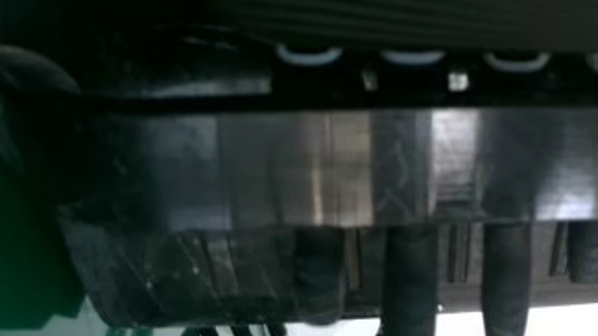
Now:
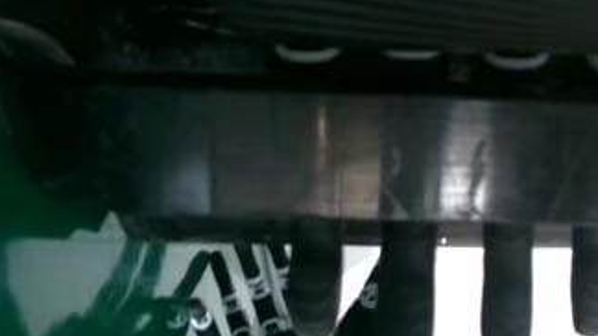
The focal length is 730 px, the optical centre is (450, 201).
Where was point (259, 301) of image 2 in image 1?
out of view
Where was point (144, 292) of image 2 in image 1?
out of view
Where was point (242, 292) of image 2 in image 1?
out of view
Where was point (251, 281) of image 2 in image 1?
out of view
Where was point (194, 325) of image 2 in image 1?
out of view
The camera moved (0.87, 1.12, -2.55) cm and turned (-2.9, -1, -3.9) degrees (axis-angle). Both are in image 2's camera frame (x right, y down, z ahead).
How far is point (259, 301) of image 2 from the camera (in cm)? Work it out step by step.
Match in image 1: out of view, so can't triangulate
Estimated depth ≈ 40.3 cm
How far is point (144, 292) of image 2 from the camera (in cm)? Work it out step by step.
Match in image 1: out of view, so can't triangulate
Estimated depth ≈ 33.8 cm
